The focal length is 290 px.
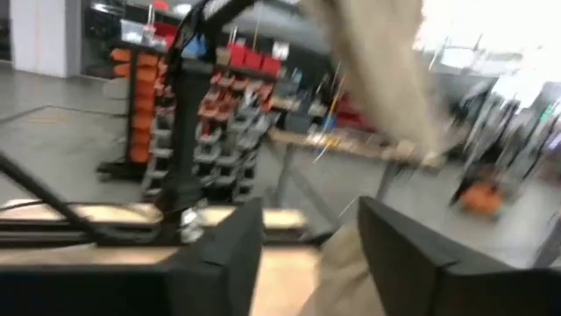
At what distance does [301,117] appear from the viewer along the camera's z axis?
93.51 inches

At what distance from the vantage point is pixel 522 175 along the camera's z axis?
4886mm

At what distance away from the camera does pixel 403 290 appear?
0.07 meters

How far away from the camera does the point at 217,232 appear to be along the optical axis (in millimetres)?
75

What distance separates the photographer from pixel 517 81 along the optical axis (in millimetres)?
4656

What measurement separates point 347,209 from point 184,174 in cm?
267.7

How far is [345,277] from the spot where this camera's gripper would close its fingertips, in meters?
0.37

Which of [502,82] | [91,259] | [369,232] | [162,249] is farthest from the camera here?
[502,82]

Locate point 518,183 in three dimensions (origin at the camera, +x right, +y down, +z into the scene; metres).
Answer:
(4.175, 0.416, 4.925)

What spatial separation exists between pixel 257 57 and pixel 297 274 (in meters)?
1.85

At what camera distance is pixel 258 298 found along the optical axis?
1.817 feet

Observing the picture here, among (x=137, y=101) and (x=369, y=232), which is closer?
(x=369, y=232)

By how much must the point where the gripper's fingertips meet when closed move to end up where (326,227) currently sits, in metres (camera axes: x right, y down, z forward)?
(0.403, 0.613, 2.506)

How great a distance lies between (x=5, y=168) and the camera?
48.8 cm

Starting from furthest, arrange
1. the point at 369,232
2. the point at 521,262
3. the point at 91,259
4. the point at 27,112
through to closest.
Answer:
1. the point at 27,112
2. the point at 521,262
3. the point at 91,259
4. the point at 369,232

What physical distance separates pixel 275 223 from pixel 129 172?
217.8 cm

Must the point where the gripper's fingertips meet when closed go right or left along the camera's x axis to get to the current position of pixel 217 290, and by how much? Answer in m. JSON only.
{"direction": "left", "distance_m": 0.023}

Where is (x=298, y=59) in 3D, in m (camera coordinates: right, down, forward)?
(0.290, -1.747, 4.925)

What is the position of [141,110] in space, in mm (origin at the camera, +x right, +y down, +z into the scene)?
(-1198, -420, 2400)

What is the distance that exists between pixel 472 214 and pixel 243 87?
3.48m

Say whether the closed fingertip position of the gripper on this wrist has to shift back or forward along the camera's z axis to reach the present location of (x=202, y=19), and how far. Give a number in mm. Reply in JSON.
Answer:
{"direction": "forward", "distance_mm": 386}

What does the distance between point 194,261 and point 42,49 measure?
6227mm

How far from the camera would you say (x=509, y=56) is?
15.067 feet

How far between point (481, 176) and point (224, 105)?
11.417 feet

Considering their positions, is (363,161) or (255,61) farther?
(363,161)

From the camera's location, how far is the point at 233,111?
86.21 inches

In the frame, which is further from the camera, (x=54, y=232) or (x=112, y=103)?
(x=112, y=103)
